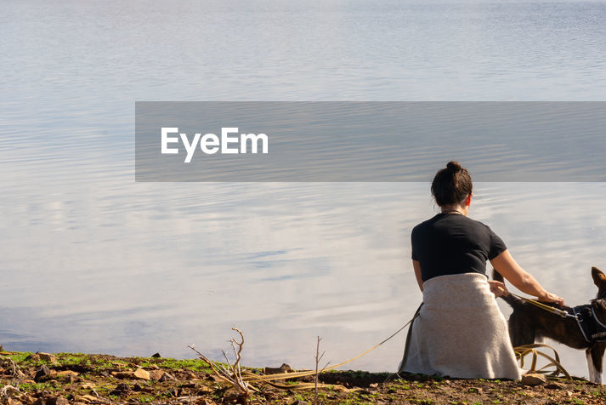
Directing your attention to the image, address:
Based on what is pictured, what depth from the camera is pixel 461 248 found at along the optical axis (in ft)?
18.1

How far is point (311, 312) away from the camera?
732 centimetres

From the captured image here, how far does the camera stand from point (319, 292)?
25.4 ft

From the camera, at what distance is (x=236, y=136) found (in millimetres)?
15354

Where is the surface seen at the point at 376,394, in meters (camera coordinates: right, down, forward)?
(0.38, 1.00, 5.38)

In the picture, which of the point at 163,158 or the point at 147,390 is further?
the point at 163,158

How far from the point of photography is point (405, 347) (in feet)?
19.4

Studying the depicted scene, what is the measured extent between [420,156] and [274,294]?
639 centimetres

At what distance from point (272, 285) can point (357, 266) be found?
818mm

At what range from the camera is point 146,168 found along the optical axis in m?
12.9

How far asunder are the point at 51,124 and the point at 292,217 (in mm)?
7937

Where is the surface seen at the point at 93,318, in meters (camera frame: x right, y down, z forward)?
(-1.49, 0.82, 7.27)

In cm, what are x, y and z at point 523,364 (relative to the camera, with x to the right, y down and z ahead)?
(137, 100, 638)

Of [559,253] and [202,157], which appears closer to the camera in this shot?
[559,253]

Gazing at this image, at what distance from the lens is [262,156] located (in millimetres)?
13735

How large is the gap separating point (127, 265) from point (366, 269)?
2.00 metres

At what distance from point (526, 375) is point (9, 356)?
297cm

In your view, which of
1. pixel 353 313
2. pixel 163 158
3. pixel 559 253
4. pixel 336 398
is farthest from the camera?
pixel 163 158

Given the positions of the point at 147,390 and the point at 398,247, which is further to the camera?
the point at 398,247

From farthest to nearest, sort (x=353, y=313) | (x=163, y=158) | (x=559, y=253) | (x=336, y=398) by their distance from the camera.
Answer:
1. (x=163, y=158)
2. (x=559, y=253)
3. (x=353, y=313)
4. (x=336, y=398)

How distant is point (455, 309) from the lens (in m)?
5.60

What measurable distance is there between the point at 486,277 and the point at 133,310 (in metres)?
2.97

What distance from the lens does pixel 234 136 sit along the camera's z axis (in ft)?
50.3
